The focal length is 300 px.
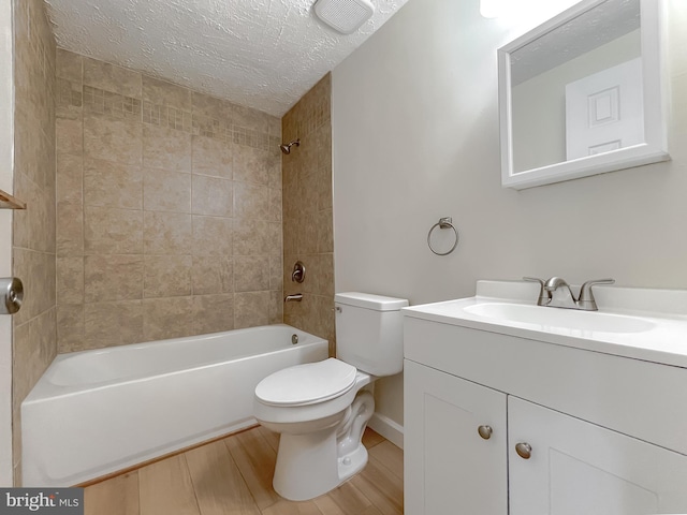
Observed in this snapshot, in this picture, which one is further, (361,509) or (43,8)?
(43,8)

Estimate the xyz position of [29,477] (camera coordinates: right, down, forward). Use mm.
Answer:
(-1277, 897, 1203)

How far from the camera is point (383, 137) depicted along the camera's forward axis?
165cm

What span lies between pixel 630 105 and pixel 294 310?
7.31 feet

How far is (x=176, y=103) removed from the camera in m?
2.16

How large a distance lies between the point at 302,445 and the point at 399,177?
1341 mm

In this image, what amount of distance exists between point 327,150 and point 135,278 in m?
1.58

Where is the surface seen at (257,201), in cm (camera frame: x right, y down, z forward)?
(-73, -48, 251)

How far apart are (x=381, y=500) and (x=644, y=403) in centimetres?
110

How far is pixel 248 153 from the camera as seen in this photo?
247 centimetres

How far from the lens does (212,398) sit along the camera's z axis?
5.32ft

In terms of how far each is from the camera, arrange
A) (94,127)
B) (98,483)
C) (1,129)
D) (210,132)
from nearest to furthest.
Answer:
1. (1,129)
2. (98,483)
3. (94,127)
4. (210,132)

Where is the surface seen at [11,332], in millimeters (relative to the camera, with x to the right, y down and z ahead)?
(-1179, 265, 1050)

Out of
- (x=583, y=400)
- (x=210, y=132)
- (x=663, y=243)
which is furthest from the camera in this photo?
(x=210, y=132)

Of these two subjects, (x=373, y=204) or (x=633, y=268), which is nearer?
(x=633, y=268)

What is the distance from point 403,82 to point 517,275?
3.68ft

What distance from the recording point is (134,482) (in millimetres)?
1342

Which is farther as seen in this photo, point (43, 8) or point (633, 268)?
point (43, 8)

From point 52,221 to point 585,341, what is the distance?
7.87 ft

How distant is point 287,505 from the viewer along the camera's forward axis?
1.20 m

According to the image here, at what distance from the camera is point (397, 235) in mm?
1573

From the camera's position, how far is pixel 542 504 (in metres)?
0.64

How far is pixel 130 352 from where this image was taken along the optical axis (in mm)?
1924
